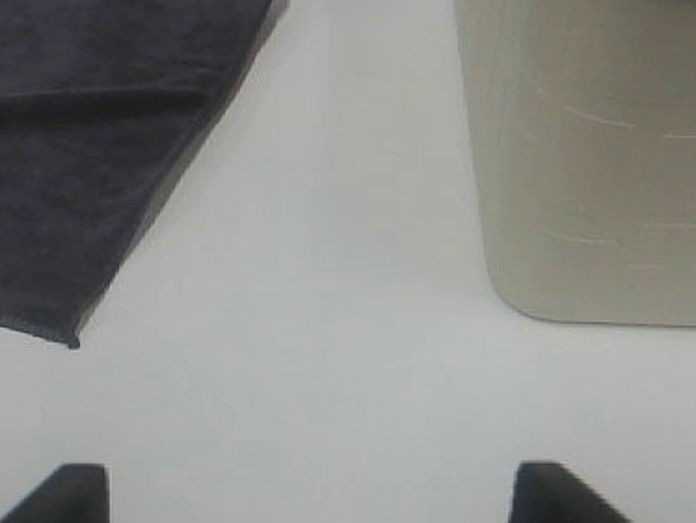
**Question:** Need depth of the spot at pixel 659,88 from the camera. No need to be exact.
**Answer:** About 13 inches.

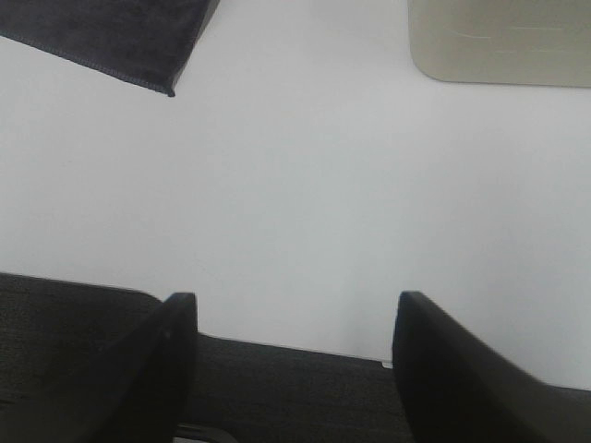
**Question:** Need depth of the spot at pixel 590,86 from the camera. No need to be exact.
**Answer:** About 15 inches.

